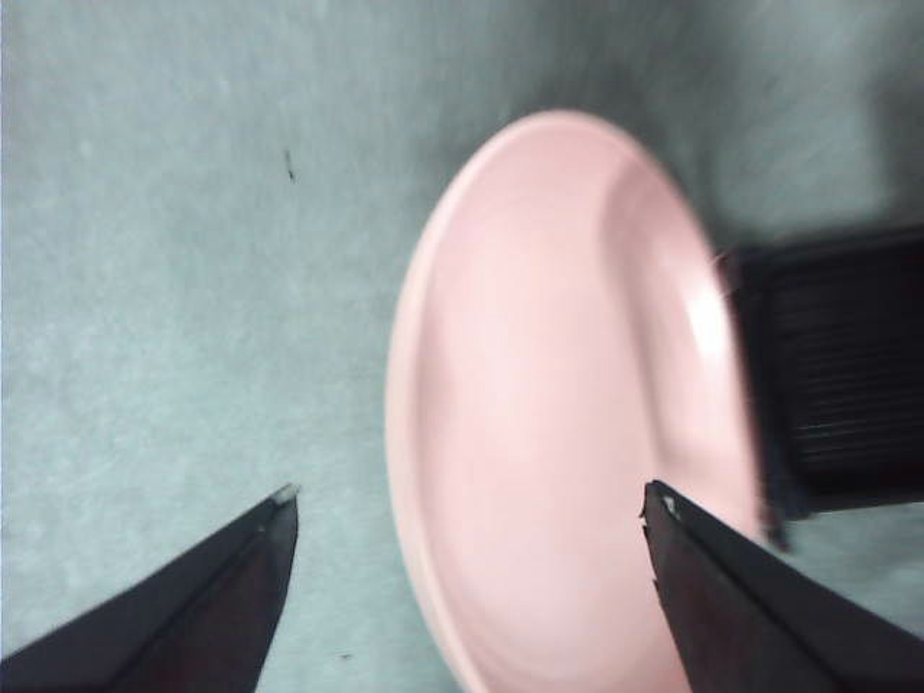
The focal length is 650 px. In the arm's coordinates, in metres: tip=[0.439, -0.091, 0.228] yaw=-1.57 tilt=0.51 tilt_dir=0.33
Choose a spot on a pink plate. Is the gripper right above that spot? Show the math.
Pink plate: pixel (563, 403)
Where the gripper would land: (533, 466)
Offset right in the image ~ 0.010 m
Offset up in the image ~ 0.023 m
Image right, in the arm's axes = (cos(yaw), sin(yaw)) = (cos(-1.57), sin(-1.57)) = (0.001, -1.000)
Image up, in the arm's axes = (-sin(yaw), cos(yaw)) = (1.000, 0.001)
Move = offset right * image right + offset up * image up = 0.010 * (0.001, -1.000) + 0.023 * (1.000, 0.001) = (0.023, -0.010) m
New position = tip + move = (0.439, -0.091) + (0.023, -0.010) = (0.462, -0.101) m
Length of the move = sqrt(0.023**2 + (-0.010)**2) = 0.025 m
Lined up (within 0.02 m)? 0.025 >= 0.02, so no
